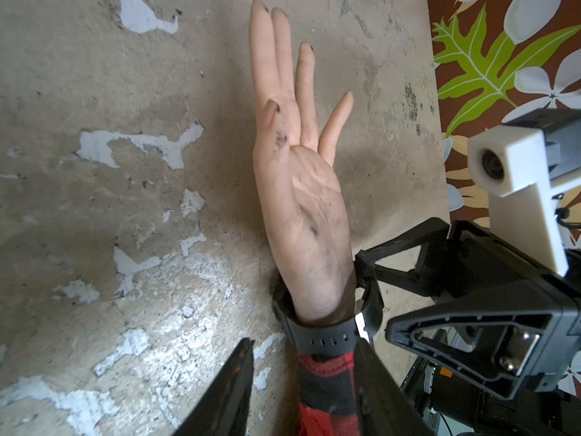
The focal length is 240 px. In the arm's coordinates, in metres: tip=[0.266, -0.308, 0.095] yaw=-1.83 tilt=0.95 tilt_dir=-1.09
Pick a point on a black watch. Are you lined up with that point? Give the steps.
Black watch: pixel (329, 341)
Where the gripper would land, going straight down: (210, 311)
Gap right in the image ≈ 0.050 m
Gap up in the image ≈ -0.016 m
Image right, in the arm's axes = (cos(yaw), sin(yaw)) = (cos(-1.83), sin(-1.83)) = (-0.256, -0.967)
Image up, in the arm's axes = (-sin(yaw), cos(yaw)) = (0.967, -0.256)
Move = gap right * image right + gap up * image up = 0.050 * (-0.256, -0.967) + (-0.016) * (0.967, -0.256) = (-0.028, -0.044) m
New position = tip + move = (0.266, -0.308) + (-0.028, -0.044) = (0.238, -0.352) m
Length of the move = sqrt((-0.028)^2 + (-0.044)^2) = 0.052 m
Lined up (within 0.02 m)? 0.052 >= 0.02, so no
